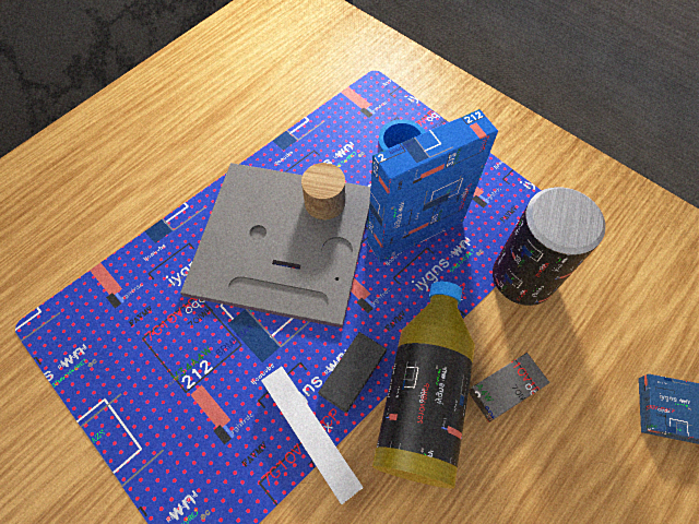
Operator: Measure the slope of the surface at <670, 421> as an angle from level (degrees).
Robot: 0°.
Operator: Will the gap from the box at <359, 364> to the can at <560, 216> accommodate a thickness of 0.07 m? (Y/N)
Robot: Y.
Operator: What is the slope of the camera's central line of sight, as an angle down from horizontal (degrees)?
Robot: 64°.
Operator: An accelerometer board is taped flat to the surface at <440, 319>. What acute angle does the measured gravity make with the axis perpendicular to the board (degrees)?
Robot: 32°.
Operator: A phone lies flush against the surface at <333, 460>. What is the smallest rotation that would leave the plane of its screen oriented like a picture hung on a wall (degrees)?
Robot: 90°.
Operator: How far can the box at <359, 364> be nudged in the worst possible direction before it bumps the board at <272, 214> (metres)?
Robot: 0.02 m.
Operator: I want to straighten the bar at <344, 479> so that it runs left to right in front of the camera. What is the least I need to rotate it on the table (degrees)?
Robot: 54°.
